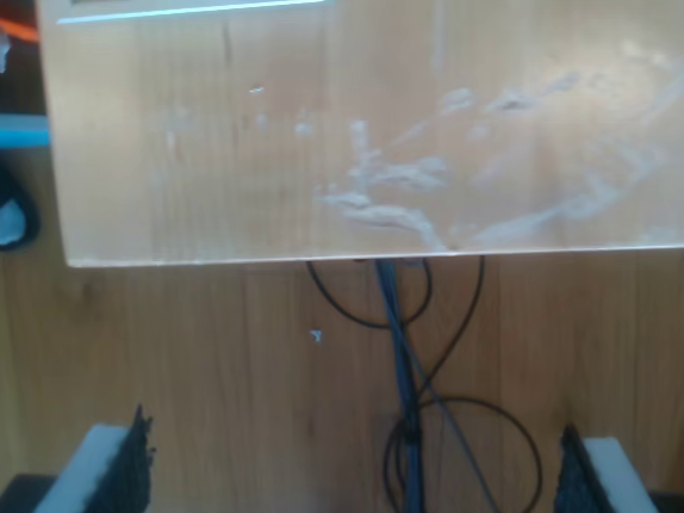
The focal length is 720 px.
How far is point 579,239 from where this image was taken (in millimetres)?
322

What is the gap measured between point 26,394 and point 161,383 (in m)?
0.199

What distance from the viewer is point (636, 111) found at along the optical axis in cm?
30.8

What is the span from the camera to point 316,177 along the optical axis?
33.0 cm

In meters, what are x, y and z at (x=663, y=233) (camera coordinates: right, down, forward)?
(0.141, -0.010, 0.317)

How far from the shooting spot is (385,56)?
0.316 m

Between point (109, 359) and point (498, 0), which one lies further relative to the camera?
point (109, 359)

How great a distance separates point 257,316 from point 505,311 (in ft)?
1.081

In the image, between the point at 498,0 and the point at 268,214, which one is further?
the point at 268,214

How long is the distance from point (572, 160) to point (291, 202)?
126mm

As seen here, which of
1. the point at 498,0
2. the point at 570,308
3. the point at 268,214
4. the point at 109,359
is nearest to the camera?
the point at 498,0

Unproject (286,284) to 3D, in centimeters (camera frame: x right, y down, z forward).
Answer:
(-7.4, 3.7, 96.6)

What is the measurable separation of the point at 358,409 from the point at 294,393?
0.294 feet

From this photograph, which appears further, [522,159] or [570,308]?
[570,308]

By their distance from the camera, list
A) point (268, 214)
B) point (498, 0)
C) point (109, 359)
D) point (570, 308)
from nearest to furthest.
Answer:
point (498, 0) → point (268, 214) → point (570, 308) → point (109, 359)

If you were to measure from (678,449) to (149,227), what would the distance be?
84.9 cm

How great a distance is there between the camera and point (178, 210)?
34.1 centimetres

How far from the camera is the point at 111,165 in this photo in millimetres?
340

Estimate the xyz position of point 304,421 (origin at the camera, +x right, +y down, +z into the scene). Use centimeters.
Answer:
(-5.2, 22.9, 100.7)

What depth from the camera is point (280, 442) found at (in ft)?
3.341

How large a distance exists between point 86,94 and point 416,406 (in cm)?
73.7

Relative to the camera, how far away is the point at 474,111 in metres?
0.316

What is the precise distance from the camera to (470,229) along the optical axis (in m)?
0.326
